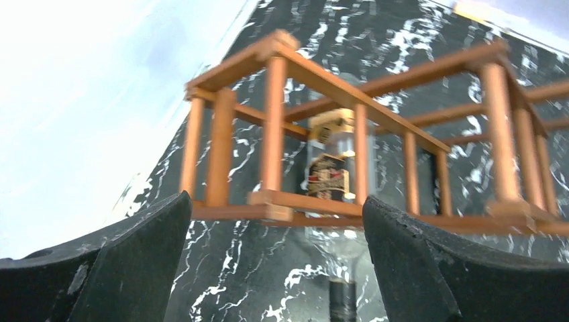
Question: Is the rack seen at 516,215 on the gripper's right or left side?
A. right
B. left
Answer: A.

